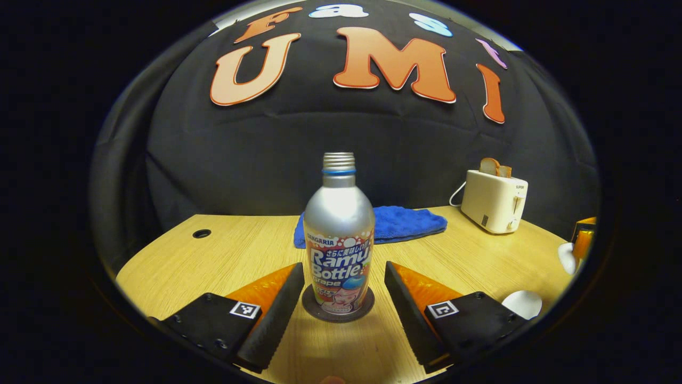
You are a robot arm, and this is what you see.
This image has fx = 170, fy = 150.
- What distance is the blue cloth at (397,224) from the camera at (inches)? Answer in a sentence.
- The depth is 13.6 in.
- Estimate, in the real 3D scene, the distance from the bottle at (339,240) to the dark coaster at (340,318). In inches, please. Answer in a sentence.
- My estimate is 4.7 in.
- For this image, is the bottle at (339,240) less than 3.2 in away from the camera?
- no
